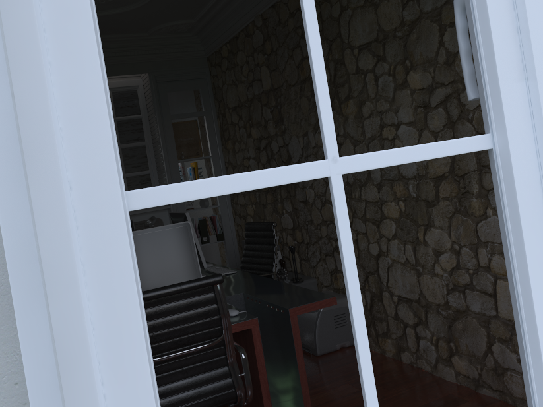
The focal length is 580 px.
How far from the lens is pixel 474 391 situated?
3351mm

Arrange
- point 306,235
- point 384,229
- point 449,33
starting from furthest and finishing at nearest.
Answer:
1. point 306,235
2. point 384,229
3. point 449,33

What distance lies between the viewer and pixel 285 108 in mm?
4929

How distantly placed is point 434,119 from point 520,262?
8.26ft

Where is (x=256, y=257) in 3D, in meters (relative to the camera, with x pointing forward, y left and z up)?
(4.61, 0.12, -0.42)

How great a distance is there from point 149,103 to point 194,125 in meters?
0.56

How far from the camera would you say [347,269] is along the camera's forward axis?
29.8 inches

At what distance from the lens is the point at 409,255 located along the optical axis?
12.1 feet

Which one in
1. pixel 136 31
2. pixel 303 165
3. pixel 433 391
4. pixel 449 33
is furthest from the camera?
pixel 136 31

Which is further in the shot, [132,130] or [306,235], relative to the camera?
[132,130]

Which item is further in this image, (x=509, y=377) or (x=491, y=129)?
(x=509, y=377)

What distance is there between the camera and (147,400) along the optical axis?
0.63 m

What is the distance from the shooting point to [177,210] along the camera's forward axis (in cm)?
636

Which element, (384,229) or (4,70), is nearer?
(4,70)

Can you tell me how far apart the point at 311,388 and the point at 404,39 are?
224 cm

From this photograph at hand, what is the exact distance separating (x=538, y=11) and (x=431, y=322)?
2999 millimetres

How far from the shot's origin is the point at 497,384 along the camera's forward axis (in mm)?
3180

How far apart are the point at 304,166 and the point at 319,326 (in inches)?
148

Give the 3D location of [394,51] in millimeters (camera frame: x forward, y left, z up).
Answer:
(3469, -740, 910)

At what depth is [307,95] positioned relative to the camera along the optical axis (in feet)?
14.9

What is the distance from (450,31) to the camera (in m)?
3.01

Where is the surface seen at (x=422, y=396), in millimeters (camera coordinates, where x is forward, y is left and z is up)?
(3399, -864, -1100)

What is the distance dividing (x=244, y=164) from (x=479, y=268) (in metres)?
3.29
